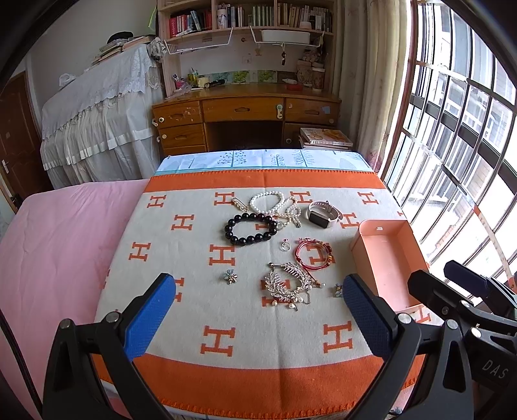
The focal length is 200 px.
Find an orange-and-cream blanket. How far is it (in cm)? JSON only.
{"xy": [181, 323], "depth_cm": 25.8}
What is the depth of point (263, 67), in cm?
125.4
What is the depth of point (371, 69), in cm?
55.8
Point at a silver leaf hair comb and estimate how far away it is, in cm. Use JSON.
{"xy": [286, 284], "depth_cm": 30.4}
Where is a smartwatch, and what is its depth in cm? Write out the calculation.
Pixel: (323, 215)
Edge pixels: (309, 204), (332, 221)
Size in pixels = sqrt((332 - 309)**2 + (221 - 204)**2) = 29 px
Real size ~ 6.0 cm
Depth = focal length * real size / size in pixels = 200 * 6.0 / 29 = 41.4 cm
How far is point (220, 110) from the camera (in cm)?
106.4
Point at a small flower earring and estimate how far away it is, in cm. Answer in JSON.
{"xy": [230, 277], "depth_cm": 30.8}
